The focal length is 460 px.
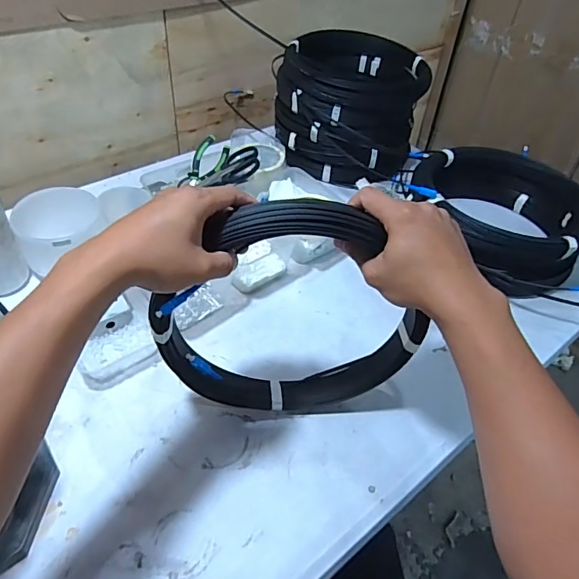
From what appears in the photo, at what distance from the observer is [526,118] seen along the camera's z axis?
1.339 metres

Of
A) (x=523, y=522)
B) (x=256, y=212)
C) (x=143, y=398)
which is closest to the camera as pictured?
(x=523, y=522)

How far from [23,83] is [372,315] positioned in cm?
73.3

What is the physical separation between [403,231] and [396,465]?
0.281 metres

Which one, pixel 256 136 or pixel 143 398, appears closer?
pixel 143 398

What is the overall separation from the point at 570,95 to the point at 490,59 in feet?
0.861

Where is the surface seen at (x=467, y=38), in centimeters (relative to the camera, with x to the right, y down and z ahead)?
(54.4, -77.1, 138.1)

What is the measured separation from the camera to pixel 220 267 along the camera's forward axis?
377 millimetres

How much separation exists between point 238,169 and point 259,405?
402mm

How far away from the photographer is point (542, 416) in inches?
12.96

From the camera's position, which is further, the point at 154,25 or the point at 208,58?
the point at 208,58

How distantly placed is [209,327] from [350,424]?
23.1cm

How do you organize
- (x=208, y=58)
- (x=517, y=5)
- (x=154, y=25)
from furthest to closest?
(x=517, y=5)
(x=208, y=58)
(x=154, y=25)

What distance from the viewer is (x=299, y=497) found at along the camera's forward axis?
19.50 inches

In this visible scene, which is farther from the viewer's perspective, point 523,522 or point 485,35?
point 485,35

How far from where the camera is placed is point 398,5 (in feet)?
3.836

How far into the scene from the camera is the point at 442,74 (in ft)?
4.929

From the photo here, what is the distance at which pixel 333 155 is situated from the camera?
0.840 meters

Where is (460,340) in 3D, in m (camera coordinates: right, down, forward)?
(0.134, 0.039, 0.364)

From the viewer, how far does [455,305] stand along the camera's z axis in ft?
1.193

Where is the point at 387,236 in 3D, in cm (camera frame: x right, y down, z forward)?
(8.4, -4.6, 39.4)

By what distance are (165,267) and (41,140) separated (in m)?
0.722

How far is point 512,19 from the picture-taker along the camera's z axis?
126.1cm
